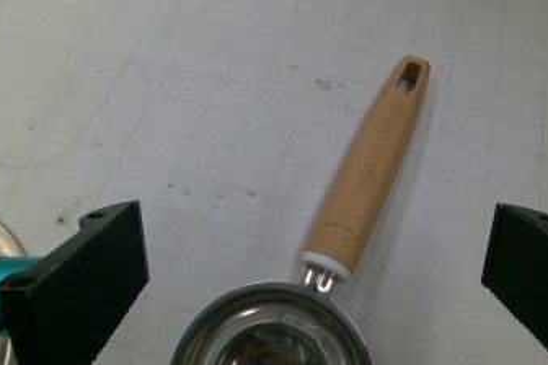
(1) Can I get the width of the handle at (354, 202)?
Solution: Around 2 cm across.
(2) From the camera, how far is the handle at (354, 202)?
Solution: Depth: 14 cm.
